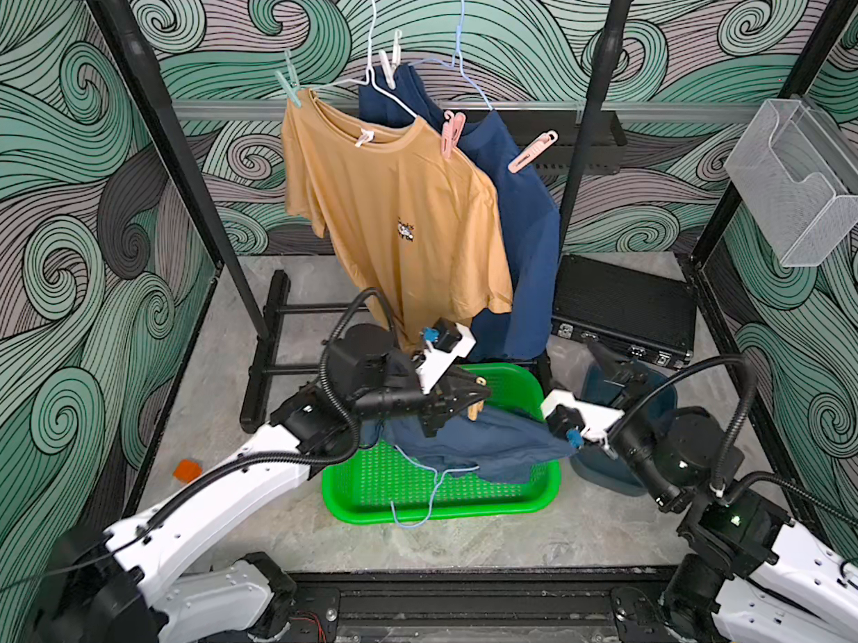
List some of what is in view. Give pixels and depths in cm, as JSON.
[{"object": "black base rail", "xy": [386, 609], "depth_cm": 76.6}, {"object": "black case", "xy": [652, 323], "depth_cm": 103.3}, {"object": "pink white clothespin", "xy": [526, 155], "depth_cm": 59.6}]
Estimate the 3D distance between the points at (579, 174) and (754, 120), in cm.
42.1
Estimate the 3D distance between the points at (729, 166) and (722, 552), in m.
0.765
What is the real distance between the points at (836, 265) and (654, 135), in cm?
40.4
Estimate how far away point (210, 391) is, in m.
1.001
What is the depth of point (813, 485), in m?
0.910
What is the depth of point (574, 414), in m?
0.565
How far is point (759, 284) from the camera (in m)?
1.062
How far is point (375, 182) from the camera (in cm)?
74.5
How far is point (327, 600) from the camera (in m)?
0.770
